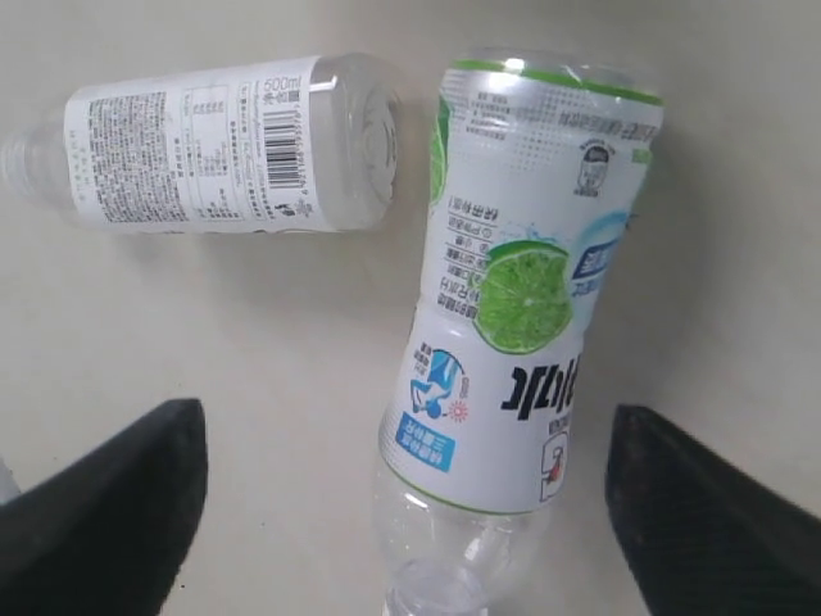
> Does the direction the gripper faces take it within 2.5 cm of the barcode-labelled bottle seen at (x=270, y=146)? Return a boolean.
False
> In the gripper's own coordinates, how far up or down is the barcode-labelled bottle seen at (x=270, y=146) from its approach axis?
Up: 3.9 cm
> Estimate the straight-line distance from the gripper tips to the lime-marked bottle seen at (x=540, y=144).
~9.6 cm
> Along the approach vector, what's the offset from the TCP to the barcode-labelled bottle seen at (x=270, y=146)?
~11.3 cm
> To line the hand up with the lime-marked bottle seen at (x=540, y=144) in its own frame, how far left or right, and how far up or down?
Right: 3.5 cm, up: 4.5 cm
